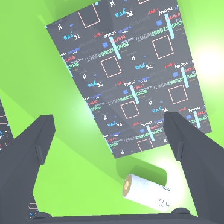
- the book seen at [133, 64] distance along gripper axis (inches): 3.9
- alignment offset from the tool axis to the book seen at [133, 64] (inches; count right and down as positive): (+1.0, -0.1)
